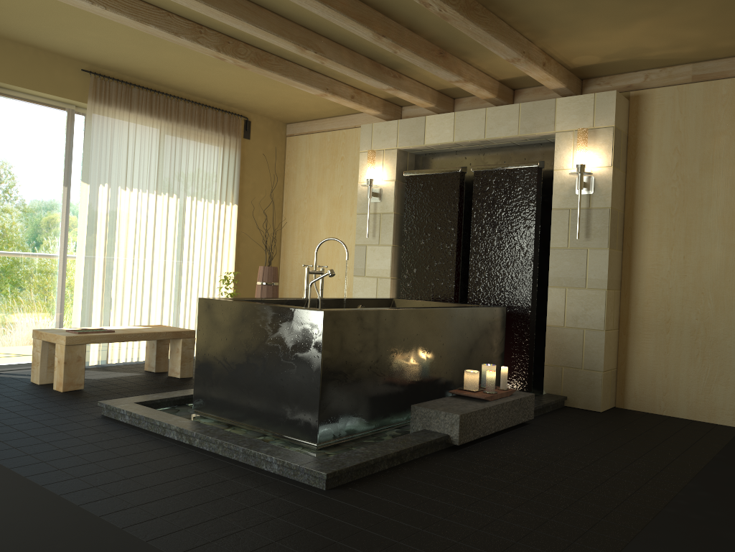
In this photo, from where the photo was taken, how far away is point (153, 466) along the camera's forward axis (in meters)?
3.00

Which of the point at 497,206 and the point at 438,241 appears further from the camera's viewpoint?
the point at 438,241

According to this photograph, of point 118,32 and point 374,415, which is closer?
point 374,415

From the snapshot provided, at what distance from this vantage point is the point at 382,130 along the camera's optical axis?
6.17 m

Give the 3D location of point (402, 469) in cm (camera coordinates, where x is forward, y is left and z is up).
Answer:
(313, -17, -100)

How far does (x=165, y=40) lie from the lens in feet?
16.0

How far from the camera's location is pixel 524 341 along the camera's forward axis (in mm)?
5197

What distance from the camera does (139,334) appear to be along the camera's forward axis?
4995mm

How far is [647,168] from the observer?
4.95 meters

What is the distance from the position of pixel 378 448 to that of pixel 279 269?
176 inches

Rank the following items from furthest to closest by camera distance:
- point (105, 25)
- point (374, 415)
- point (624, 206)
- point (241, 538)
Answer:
point (624, 206) > point (105, 25) > point (374, 415) > point (241, 538)

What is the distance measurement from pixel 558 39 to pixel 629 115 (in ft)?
3.33

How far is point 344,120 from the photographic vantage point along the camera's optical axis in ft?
22.6

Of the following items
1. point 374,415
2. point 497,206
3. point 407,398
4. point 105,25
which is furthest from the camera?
point 497,206

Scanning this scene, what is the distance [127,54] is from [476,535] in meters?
4.66

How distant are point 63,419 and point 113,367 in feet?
6.46

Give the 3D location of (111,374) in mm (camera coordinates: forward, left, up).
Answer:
(5364, 2157, -907)

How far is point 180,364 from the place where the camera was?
530 centimetres

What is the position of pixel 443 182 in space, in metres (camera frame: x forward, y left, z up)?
(5.74, -0.68, 0.75)

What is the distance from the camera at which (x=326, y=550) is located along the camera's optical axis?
7.17 ft

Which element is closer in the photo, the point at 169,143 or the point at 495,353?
the point at 495,353

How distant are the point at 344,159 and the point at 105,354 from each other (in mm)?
3095

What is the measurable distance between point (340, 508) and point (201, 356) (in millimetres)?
1714
